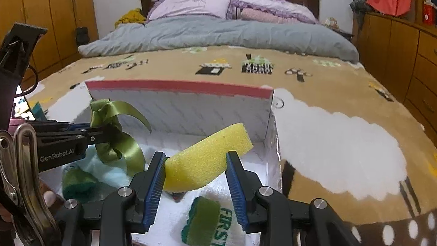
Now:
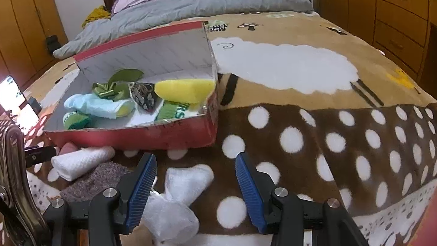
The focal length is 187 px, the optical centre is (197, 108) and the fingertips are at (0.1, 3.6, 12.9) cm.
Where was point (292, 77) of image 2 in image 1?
[347, 170]
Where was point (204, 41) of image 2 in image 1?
[265, 115]
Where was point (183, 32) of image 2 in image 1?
[241, 97]
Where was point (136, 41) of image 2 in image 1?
[171, 89]
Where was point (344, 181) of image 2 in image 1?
out of view
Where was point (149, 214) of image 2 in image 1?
out of view
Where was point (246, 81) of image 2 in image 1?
[302, 176]
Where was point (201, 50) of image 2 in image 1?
[256, 121]
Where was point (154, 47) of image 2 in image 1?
[194, 103]
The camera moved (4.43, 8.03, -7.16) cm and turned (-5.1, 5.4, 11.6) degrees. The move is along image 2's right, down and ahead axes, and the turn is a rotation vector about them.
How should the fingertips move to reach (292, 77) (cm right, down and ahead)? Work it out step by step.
Match in image 1: (347, 170)
Lens distortion: too large to triangulate
Estimated depth ≈ 28.2 cm
Right of the camera ≈ 16.1 cm
Down from the camera ≈ -5.4 cm
Offset = (right, down, depth) - fingertips = (16.1, -5.4, 28.2) - (0.1, 3.6, 12.9) = (16.0, -9.0, 15.3) cm
If I closed now, would that point be between the fingertips? no
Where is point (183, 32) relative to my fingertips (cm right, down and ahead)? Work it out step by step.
Match in image 1: (241, 97)
Lens distortion: too large to triangulate
Estimated depth ≈ 27.1 cm
Right of the camera ≈ -2.1 cm
Down from the camera ≈ -11.8 cm
Offset = (right, down, depth) - fingertips = (-2.1, -11.8, 27.1) - (0.1, 3.6, 12.9) = (-2.2, -15.4, 14.2) cm
If I closed now, would that point be between the fingertips? no
